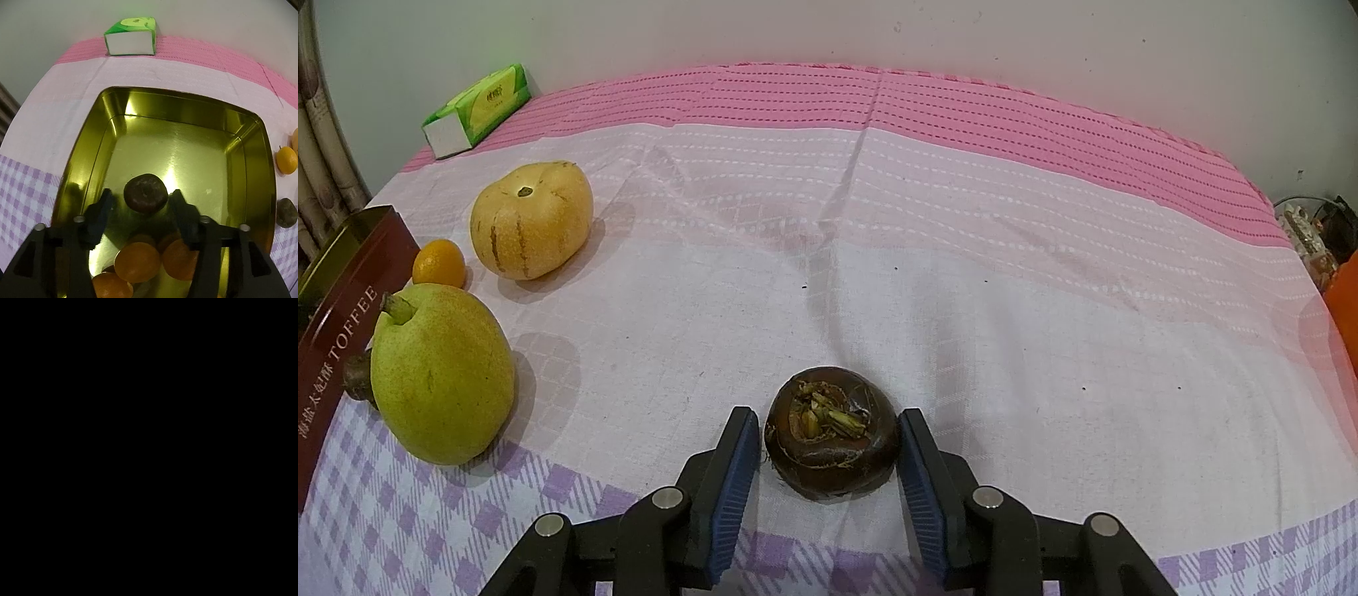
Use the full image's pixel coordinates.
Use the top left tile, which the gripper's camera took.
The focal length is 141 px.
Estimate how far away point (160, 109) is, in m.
0.145
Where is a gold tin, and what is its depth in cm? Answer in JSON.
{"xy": [253, 147], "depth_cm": 12.1}
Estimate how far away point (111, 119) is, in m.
0.159
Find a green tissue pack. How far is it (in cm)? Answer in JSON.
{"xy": [131, 37], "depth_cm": 19.4}
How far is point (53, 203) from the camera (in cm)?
13.1
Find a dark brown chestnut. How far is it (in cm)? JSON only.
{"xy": [145, 196], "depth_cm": 10.7}
